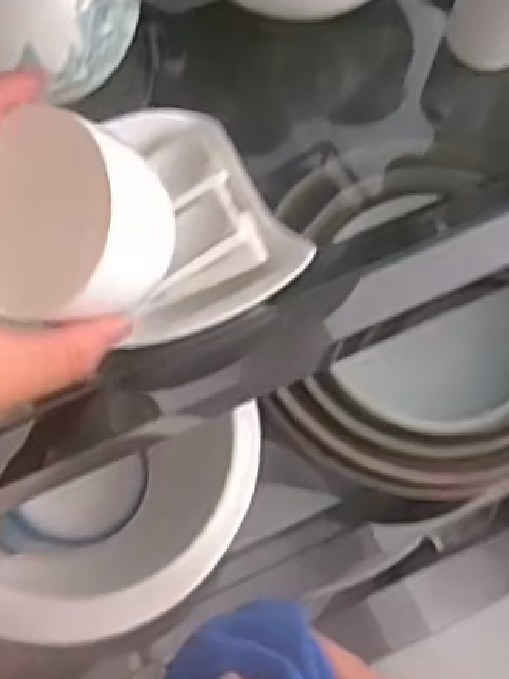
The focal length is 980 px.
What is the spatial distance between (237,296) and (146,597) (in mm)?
278

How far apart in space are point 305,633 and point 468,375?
0.483 m

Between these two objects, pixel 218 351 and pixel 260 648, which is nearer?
pixel 260 648

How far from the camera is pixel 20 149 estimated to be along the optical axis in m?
0.361

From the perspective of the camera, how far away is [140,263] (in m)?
0.357

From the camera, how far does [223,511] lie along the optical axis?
2.255 ft

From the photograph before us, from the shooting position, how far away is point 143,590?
2.251 ft

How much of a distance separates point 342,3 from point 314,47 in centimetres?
37.0

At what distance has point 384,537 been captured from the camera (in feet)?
3.838

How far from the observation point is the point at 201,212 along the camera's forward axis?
513 mm

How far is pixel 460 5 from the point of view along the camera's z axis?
0.592 metres

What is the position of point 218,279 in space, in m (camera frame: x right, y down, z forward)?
(-0.019, -0.031, 0.514)

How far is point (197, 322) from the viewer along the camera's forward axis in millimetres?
511

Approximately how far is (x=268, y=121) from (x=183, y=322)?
1.579 feet

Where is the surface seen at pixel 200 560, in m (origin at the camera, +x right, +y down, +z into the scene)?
(-0.039, 0.158, 0.686)

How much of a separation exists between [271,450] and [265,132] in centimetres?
36.3

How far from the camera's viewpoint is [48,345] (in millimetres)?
322

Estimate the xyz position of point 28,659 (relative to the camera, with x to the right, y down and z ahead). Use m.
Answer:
(-0.264, 0.375, 1.117)

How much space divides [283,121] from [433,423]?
1.117ft
